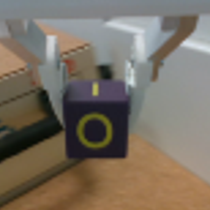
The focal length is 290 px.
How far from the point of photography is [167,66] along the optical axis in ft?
1.252

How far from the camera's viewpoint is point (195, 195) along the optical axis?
39.5 cm

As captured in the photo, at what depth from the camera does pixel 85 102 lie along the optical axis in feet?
0.547

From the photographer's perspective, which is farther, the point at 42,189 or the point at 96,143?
the point at 42,189

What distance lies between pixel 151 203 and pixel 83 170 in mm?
120

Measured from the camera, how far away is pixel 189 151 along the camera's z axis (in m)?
0.412

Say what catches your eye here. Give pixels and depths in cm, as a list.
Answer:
- purple block [99,124]: 17.5 cm

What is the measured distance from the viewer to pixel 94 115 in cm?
17.1

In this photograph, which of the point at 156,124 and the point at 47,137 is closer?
the point at 47,137

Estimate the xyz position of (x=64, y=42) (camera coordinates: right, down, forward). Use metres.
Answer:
(-0.064, -0.099, 0.456)

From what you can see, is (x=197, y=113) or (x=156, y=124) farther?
(x=156, y=124)

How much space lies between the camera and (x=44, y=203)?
0.411m

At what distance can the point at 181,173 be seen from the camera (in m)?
0.428

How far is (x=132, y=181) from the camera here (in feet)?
1.396

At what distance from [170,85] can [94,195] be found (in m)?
0.189

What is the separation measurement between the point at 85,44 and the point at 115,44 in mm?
46

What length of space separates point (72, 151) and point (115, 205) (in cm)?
23.8

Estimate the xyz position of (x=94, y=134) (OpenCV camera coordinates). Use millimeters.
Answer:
(-7, 19, 179)
